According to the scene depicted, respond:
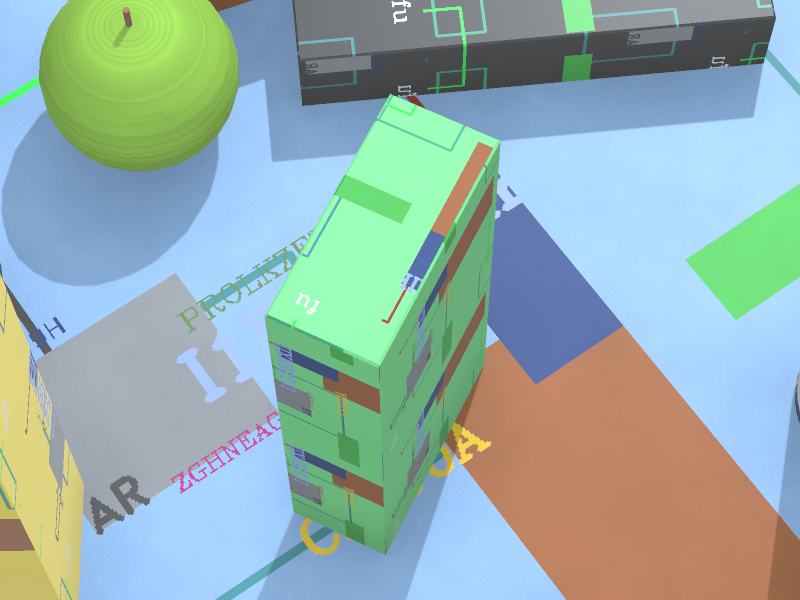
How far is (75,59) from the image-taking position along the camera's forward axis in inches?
32.79

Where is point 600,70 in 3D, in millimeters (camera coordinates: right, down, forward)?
(80, -92, 896)

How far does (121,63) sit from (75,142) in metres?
0.042

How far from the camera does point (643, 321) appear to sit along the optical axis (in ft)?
2.816

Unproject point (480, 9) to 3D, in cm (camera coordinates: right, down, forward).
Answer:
(3.1, -11.3, 87.4)

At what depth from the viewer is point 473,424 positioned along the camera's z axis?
841 millimetres

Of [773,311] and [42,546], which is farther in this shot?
[773,311]

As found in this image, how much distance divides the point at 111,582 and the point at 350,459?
125 millimetres

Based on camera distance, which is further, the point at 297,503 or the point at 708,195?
the point at 708,195

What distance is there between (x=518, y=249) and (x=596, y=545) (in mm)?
123

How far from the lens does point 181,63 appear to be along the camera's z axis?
2.730 ft

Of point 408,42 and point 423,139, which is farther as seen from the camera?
point 408,42

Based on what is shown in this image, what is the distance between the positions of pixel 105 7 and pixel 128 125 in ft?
0.148

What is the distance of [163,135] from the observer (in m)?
0.839

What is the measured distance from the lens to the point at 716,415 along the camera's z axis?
842 mm

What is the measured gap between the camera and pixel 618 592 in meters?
0.814

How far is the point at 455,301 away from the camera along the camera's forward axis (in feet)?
2.407

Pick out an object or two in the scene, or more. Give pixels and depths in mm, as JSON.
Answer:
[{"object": "box", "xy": [385, 321], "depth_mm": 664}]
